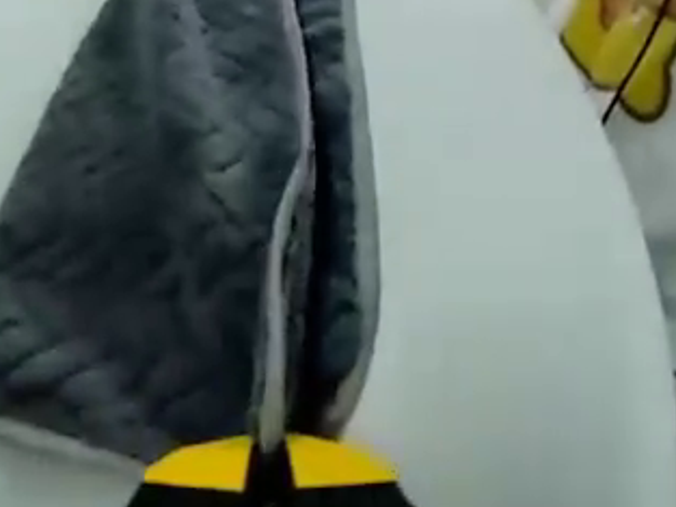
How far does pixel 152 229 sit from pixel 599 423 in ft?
0.64

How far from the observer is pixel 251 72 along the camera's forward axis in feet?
0.66

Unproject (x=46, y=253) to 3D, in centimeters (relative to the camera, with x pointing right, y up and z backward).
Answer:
(-12.1, -0.1, -16.3)

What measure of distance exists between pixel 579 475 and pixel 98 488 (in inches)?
7.08

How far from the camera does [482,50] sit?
9.46 inches

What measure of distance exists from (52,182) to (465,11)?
26.3 cm

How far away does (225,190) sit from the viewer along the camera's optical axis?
0.17 m

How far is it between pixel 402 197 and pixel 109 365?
0.14m

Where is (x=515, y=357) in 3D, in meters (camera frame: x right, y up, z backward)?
(0.068, -0.040, -0.162)

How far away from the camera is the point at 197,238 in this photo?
0.17m

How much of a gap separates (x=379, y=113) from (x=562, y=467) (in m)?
0.18

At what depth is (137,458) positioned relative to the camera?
133 mm

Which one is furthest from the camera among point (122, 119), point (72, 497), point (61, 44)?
point (61, 44)

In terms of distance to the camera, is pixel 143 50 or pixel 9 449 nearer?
pixel 9 449

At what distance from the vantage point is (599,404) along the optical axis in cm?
15.2

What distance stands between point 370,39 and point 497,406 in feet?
0.67

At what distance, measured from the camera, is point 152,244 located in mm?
168

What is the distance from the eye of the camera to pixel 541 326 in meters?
0.17

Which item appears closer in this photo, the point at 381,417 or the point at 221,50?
the point at 381,417

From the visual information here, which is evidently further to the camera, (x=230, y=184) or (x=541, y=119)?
(x=541, y=119)

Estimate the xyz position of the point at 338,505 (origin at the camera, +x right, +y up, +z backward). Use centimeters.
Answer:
(0.1, -5.2, -8.3)

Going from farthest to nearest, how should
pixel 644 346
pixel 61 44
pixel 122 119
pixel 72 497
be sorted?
pixel 61 44 → pixel 122 119 → pixel 644 346 → pixel 72 497

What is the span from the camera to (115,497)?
0.14 m
